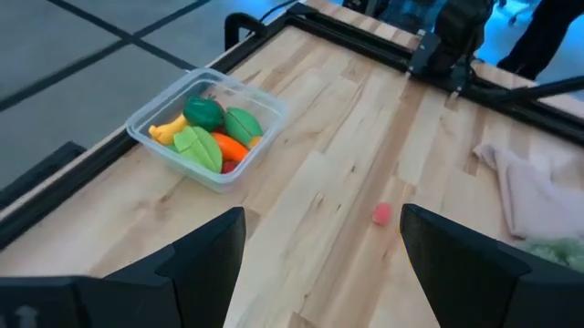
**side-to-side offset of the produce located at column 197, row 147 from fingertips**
Left by 135 mm

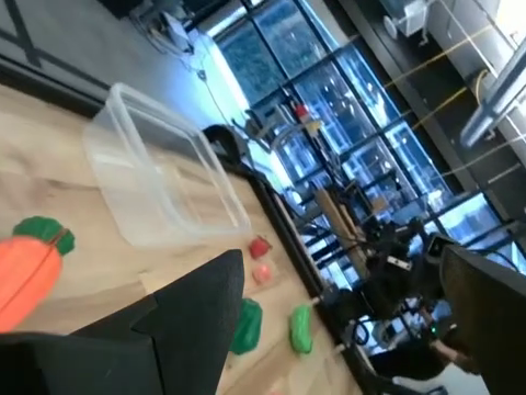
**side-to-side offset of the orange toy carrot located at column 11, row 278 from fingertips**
Left by 169 mm

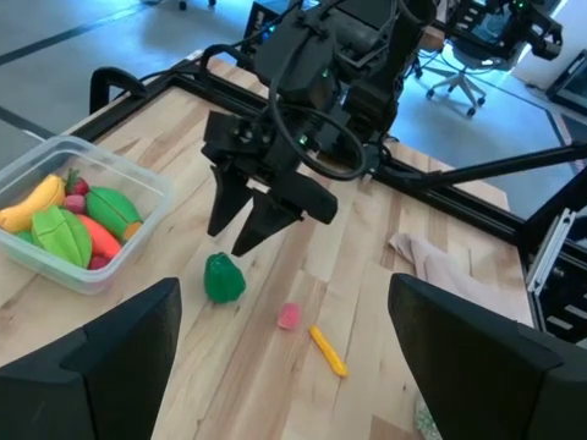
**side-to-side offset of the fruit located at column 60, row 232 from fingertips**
Left by 198 mm

